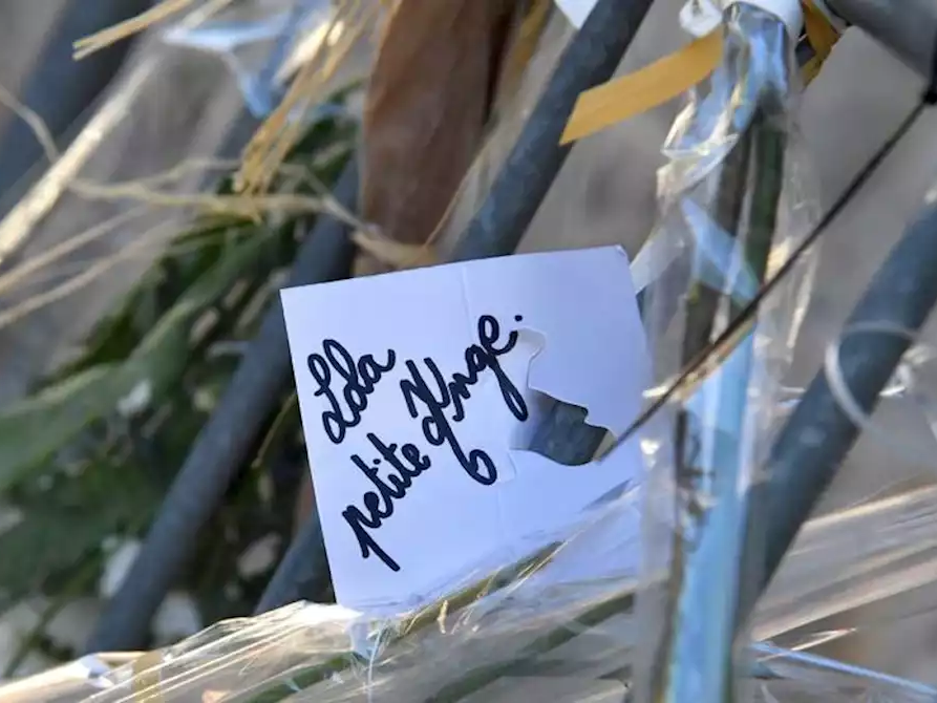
Question: Q: distance between the diagonal metal bar at [220, 446] and the green leaf at [29, 437]? Use cm.
Answer: Approximately 9.1 cm.

Question: From where the camera is, is the diagonal metal bar at [220, 446] the more distant one compared to the folded paper card at [460, 411]? Yes or no?
Answer: Yes

Question: Could you estimate how far the green leaf at [29, 437] is from the camera? Use cm.
Answer: Somewhere near 62.8 cm.

Question: between the surface at [771, 87] and the surface at [482, 70] which is further from camera
Answer: Looks like the surface at [482, 70].

